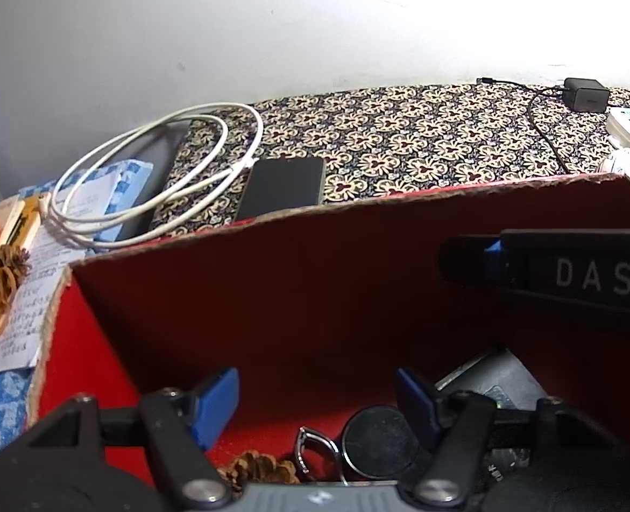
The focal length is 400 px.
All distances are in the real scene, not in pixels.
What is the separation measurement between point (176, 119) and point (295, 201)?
0.286 meters

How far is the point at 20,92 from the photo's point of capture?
1.436ft

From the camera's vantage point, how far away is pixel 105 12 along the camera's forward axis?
15.47 inches

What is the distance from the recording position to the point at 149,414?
89mm

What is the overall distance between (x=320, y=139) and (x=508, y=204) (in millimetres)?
295

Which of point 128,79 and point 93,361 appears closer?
point 93,361

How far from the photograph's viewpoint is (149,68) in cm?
46.1

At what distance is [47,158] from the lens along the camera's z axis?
0.526m

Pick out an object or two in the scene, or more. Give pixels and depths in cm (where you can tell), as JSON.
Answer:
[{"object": "pine cone", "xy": [257, 467], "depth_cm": 17.1}, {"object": "metal ring", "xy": [311, 449]}, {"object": "red cardboard box", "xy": [311, 289], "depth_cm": 18.6}, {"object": "round black disc", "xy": [379, 443], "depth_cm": 19.1}]

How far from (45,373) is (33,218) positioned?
15.73 inches

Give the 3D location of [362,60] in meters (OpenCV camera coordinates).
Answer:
(0.061, -0.258, 0.483)

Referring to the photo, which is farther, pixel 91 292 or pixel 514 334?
pixel 514 334

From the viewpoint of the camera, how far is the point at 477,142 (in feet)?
1.305

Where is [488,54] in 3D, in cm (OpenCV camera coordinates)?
(24.0, -28.7, 47.4)

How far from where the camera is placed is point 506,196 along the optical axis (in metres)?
0.162

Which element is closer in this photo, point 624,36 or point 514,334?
point 514,334

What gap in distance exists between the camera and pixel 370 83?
507mm

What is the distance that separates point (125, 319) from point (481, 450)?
0.537ft
